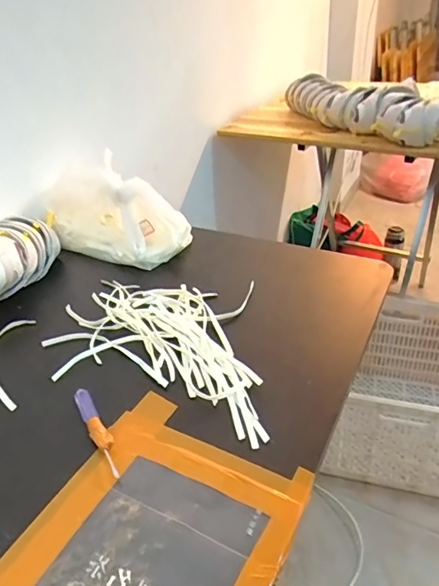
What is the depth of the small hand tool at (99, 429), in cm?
47.0
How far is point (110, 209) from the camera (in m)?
0.738
